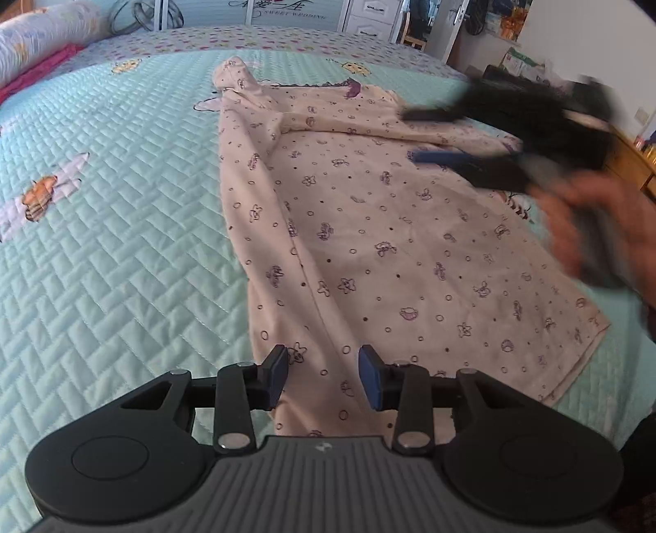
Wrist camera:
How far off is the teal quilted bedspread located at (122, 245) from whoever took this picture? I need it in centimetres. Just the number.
19.6

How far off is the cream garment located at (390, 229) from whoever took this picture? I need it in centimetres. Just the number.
24.9

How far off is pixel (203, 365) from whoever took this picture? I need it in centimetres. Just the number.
15.7

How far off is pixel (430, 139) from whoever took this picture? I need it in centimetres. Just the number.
37.7

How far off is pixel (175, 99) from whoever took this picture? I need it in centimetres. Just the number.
36.7

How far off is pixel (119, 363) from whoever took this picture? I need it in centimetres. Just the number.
14.4

